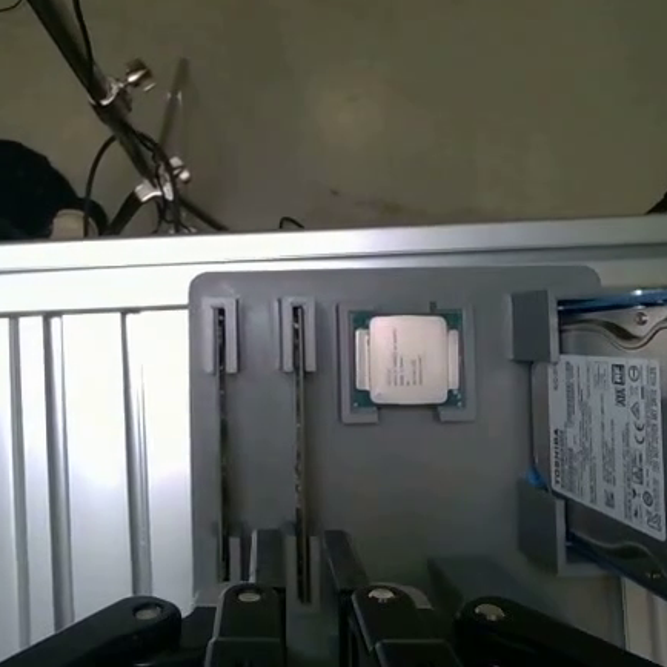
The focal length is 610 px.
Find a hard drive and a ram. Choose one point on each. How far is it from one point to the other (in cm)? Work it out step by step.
Hard drive: at (633, 454), depth ~ 21.7 cm
Ram: at (301, 438), depth ~ 29.2 cm
Difference in the image plane ~ 11.5 cm
Depth difference = 29.2 - 21.7 = 7.5 cm
Total distance = sqrt(difference in the image plane**2 + depth difference**2) = sqrt(11.5**2 + 7.5**2) = 13.7 cm
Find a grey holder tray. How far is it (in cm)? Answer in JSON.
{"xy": [411, 515], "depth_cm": 29.7}
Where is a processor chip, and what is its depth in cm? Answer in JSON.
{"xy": [408, 361], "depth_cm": 28.6}
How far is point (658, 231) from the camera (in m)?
0.313
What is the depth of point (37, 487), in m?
0.302
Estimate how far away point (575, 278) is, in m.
0.302
